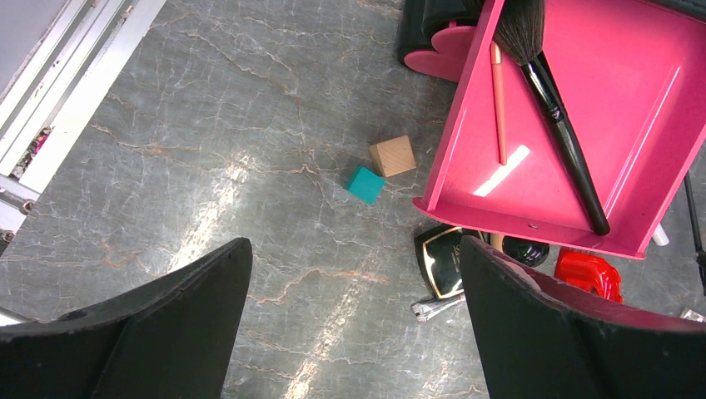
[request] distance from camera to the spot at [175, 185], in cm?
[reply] 30.1
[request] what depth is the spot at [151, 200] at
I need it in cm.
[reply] 29.8
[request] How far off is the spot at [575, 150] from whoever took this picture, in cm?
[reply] 23.9
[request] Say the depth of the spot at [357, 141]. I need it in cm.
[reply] 33.3
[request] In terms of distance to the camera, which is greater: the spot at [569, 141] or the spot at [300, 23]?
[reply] spot at [300, 23]
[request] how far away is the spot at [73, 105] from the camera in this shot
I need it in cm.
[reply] 28.9
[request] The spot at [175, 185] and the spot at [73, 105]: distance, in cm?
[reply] 10.1
